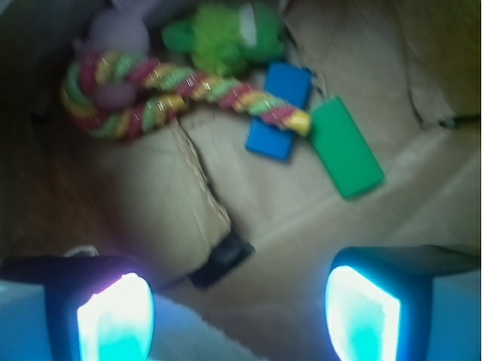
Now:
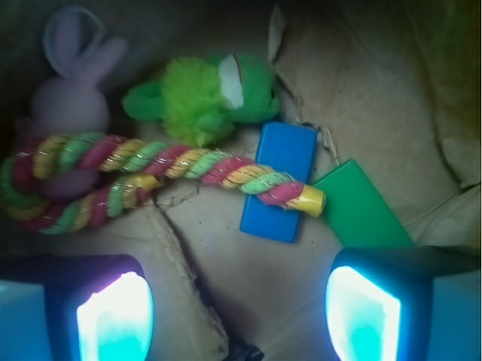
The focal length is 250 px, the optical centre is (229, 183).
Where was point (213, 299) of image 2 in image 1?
[219, 202]
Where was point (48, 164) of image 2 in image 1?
[107, 72]
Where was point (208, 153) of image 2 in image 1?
[226, 80]
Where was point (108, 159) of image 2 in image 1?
[150, 76]
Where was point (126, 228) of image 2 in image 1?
[155, 142]
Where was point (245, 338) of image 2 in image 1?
[242, 233]
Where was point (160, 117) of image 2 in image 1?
[191, 49]
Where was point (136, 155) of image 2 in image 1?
[171, 75]
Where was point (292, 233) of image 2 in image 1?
[285, 152]
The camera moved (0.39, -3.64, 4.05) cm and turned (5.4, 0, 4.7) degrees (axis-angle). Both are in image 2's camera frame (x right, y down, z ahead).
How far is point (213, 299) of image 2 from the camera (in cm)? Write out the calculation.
In image 1: (219, 202)
Lens distortion: small
Corrected for the turn = (219, 202) rotated by (-5.4, 0, -4.7) degrees = (221, 227)
Parallax in y = 227 - 299 = -72 px
Pixels from centre = 227 - 183 = 44 px
Depth = (focal length * move down - pixels from centre * move ahead) / parallax = (250 * (-3.64) - 44 * 4.05) / (-72) = (-910 - 178.2) / (-72) = -1088.2 / (-72) = 15.1 cm
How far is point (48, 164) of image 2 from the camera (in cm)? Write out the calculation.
In image 1: (107, 72)
Lens distortion: too large to triangulate
Estimated depth ≈ 10.5 cm
